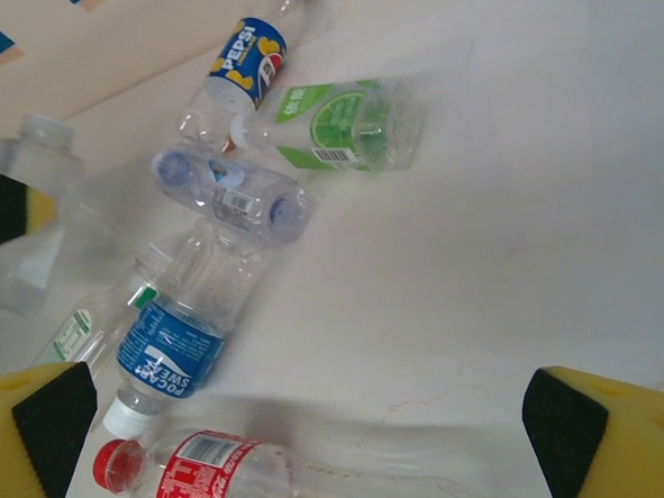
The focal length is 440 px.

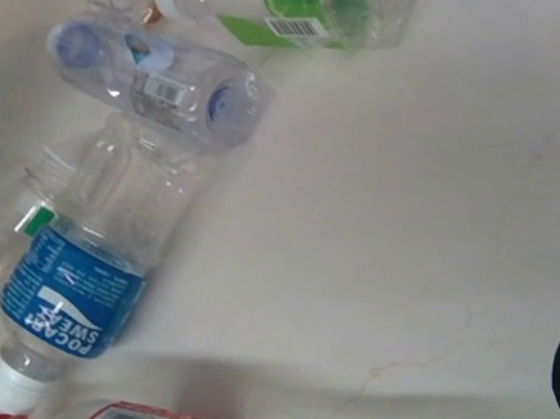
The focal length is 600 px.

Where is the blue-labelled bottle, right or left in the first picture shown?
left
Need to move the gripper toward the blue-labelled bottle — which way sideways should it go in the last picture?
left
